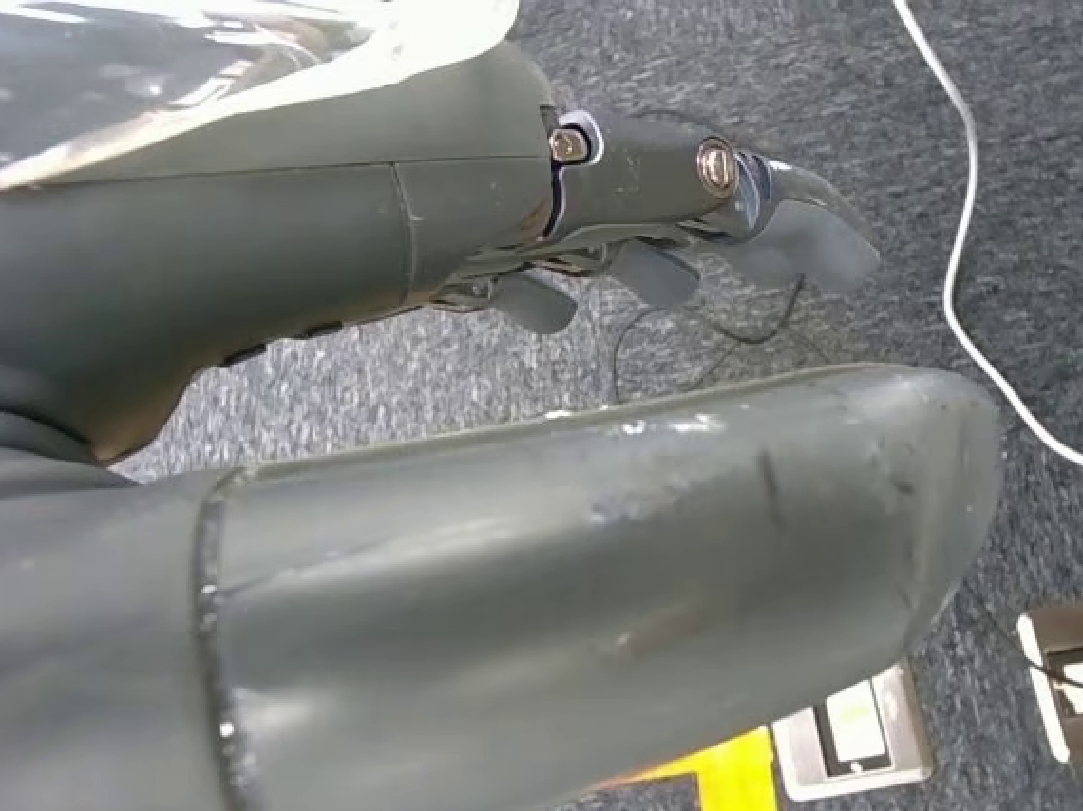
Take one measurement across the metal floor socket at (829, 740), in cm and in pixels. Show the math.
Actual size: about 12.1 cm
Endpoints: (776, 753), (922, 719)
Size in the image = sqrt((922 - 776)^2 + (753 - 719)^2) = 150 px
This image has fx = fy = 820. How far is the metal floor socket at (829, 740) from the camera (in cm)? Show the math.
Depth = focal length * actual size / size in the image = 820 * 12.1 / 150 = 66.1 cm
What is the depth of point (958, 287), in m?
0.750
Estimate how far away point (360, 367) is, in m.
0.827
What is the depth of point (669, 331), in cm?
78.4
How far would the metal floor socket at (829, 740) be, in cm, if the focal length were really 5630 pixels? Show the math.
Depth = focal length * actual size / size in the image = 5630 * 12.1 / 150 = 454.2 cm
